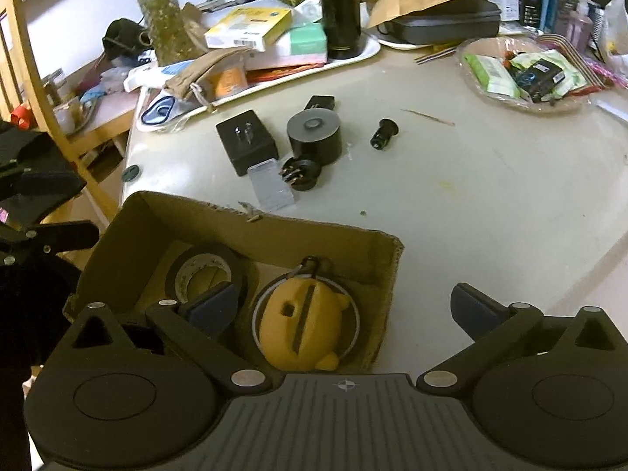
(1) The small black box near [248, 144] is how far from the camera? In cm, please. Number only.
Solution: 34.9
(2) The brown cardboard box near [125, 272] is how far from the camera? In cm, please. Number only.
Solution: 23.9
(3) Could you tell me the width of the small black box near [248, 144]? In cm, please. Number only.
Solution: 5.3
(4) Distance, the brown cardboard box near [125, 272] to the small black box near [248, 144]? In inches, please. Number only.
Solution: 7.5
